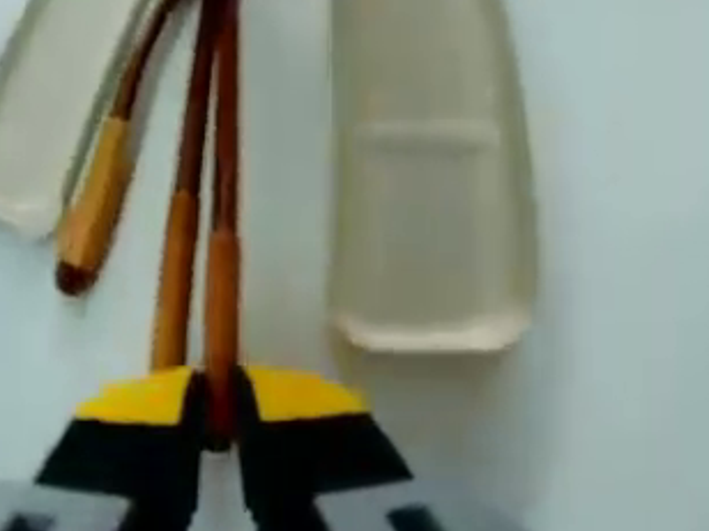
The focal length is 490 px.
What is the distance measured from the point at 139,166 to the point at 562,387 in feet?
0.474

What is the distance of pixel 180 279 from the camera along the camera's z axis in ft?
0.422

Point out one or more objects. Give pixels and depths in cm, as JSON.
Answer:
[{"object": "chopsticks", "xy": [226, 155], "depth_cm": 13.1}]

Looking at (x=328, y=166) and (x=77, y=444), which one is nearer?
(x=77, y=444)

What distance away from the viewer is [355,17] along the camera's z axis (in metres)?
0.143

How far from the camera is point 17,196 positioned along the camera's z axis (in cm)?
13.4

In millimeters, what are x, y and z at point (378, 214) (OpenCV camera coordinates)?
(7, -14, 133)

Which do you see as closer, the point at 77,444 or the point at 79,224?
the point at 77,444

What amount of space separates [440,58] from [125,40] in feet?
0.364

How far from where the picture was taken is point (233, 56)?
5.45 inches

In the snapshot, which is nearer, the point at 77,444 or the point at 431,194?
the point at 77,444

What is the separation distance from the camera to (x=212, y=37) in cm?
13.8

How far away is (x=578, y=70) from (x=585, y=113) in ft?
0.053

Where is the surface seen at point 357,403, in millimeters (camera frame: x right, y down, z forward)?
(2, 27, 93)

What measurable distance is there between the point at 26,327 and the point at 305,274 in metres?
0.091

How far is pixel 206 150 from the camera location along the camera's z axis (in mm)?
136

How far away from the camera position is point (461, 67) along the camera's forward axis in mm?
141

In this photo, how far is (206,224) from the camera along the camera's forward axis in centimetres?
13.5
